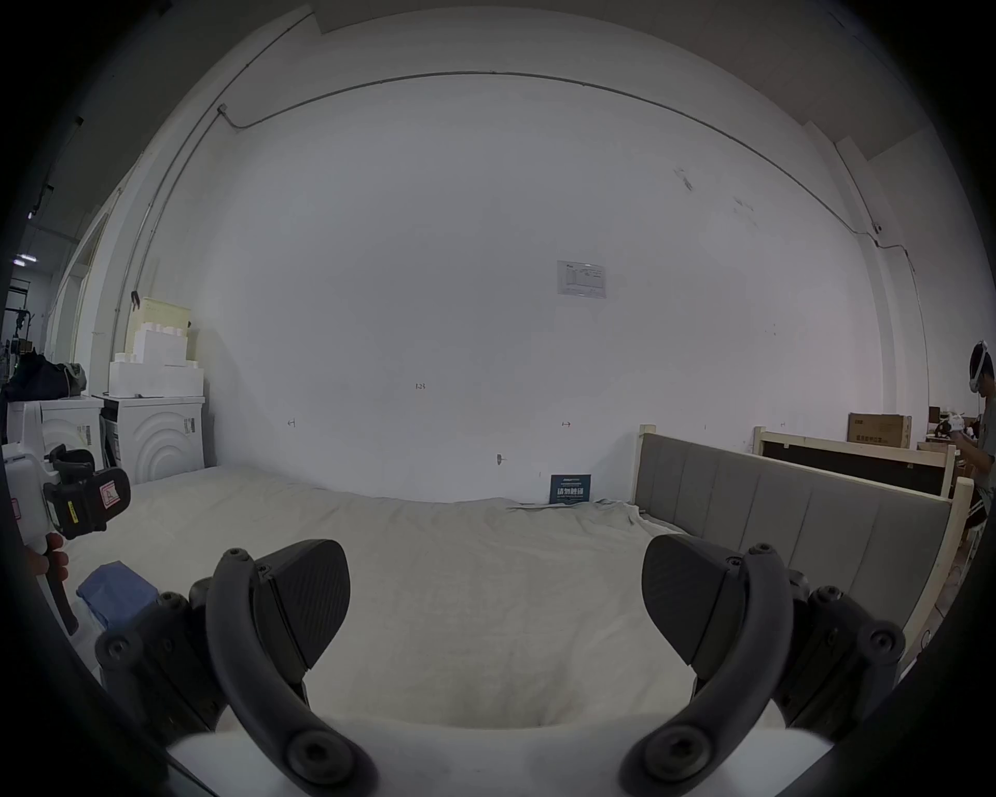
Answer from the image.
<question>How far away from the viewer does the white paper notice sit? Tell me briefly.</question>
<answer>Approximately 47 in.</answer>
